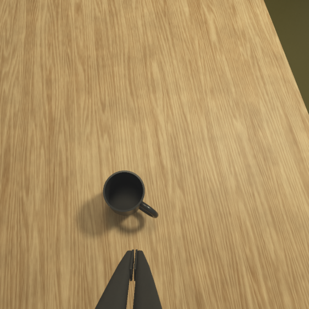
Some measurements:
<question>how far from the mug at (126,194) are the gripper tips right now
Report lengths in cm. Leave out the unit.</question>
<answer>30.1</answer>
